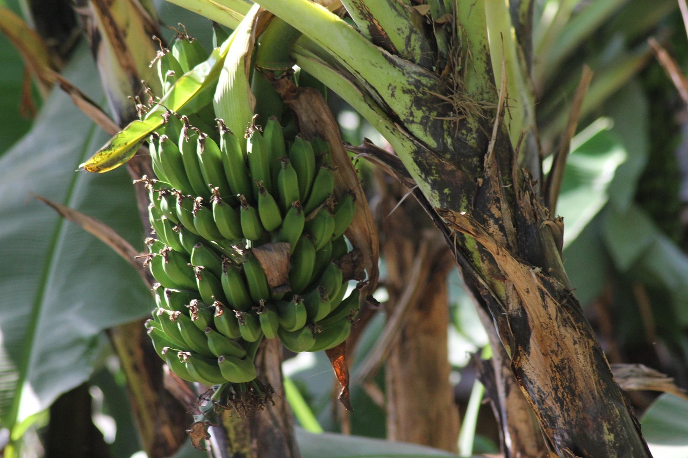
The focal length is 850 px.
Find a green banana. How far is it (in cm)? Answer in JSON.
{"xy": [192, 159], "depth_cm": 143.4}
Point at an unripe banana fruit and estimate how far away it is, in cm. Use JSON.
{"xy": [230, 236], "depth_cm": 143.1}
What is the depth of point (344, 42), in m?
1.43
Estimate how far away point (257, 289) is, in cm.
143.4
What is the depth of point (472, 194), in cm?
143.0
